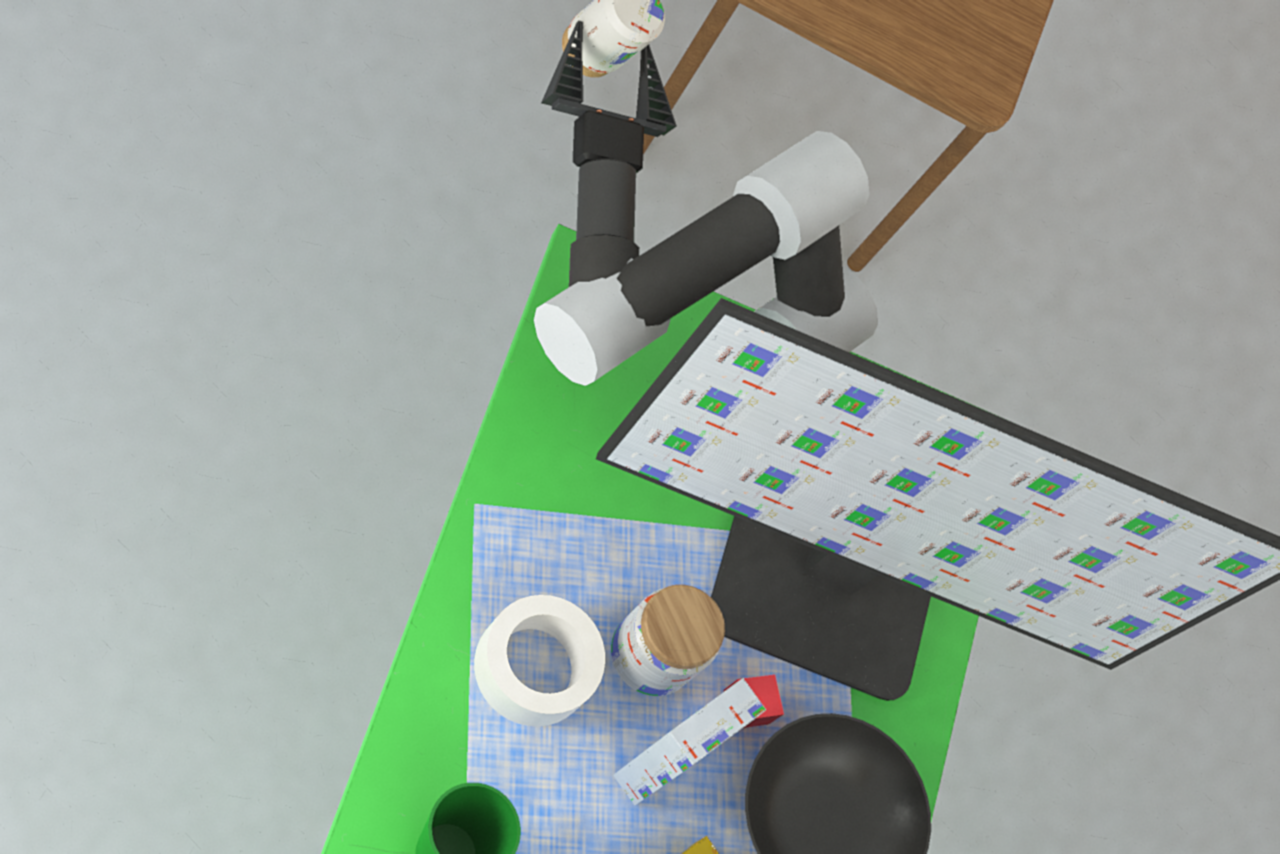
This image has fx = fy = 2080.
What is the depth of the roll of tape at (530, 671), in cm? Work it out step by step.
Real size ≈ 12.2 cm
Endpoints: (497, 711), (582, 611)
Apparent size = √((582 - 497)² + (711 - 611)²) = 131 px
Distance from the camera = focal length × real size / apparent size = 2080 × 12.2 / 131 = 193.7 cm
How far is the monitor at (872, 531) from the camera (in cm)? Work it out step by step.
Real size ≈ 55.4 cm
Endpoints: (620, 423), (1149, 649)
Apparent size = √((1149 - 620)² + (649 - 423)²) = 575 px
Distance from the camera = focal length × real size / apparent size = 2080 × 55.4 / 575 = 200.4 cm
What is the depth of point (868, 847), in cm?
199.0
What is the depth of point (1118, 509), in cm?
176.2
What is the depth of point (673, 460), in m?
1.91
